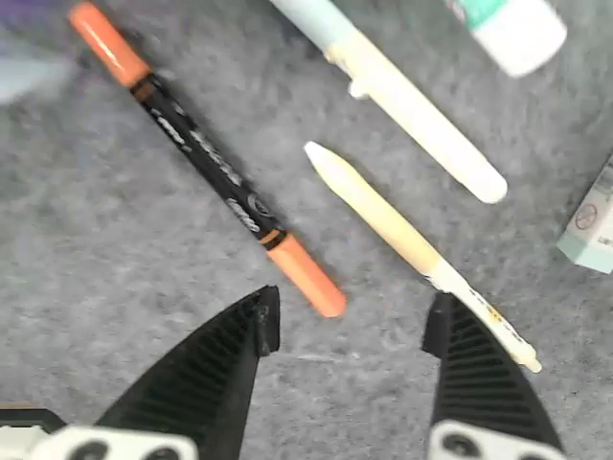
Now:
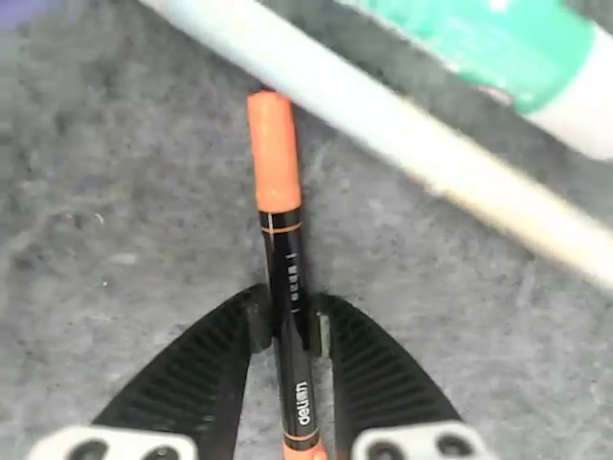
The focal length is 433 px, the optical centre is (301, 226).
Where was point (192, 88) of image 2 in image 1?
out of view
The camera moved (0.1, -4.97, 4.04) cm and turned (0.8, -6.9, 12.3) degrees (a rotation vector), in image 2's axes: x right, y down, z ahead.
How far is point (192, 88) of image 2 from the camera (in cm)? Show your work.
Same point in image 1: out of view, so can't triangulate
Depth by eye ~ 10.5 cm
